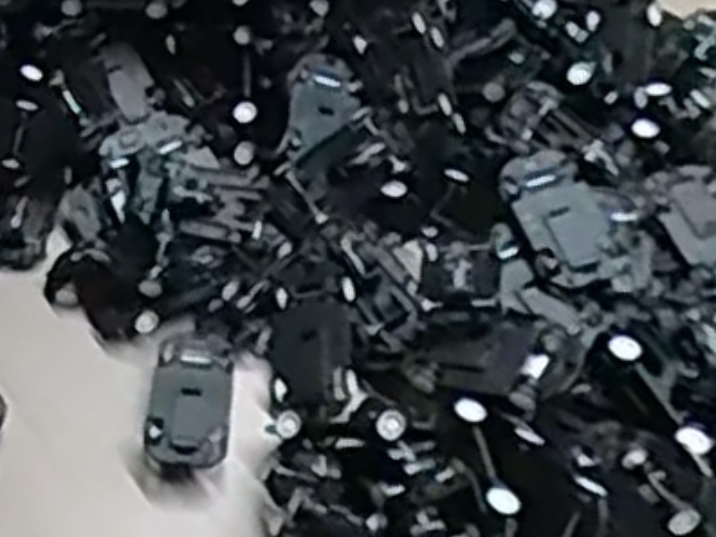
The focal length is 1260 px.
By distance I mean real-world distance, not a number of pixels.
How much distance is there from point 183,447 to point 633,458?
0.146 metres

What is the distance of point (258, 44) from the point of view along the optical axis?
0.563m

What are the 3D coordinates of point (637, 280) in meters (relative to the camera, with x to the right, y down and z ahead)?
(0.101, 0.004, 0.509)

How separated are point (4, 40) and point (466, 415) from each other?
0.884 ft

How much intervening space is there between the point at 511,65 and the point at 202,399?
0.662 feet

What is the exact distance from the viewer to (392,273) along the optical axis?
500 mm

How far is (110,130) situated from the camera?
1.763ft

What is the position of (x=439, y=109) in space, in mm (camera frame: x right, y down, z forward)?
(32, -67, 545)

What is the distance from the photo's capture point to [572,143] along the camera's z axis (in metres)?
0.541

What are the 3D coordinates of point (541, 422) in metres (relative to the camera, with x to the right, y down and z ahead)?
(0.060, 0.053, 0.463)

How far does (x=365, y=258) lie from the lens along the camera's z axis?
1.639 feet

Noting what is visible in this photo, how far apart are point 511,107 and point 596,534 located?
0.202 metres

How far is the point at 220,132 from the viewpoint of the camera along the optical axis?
54.3cm

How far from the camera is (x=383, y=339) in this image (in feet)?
1.606

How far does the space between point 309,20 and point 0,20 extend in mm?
140

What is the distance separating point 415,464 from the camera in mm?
434

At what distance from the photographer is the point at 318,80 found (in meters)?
0.558
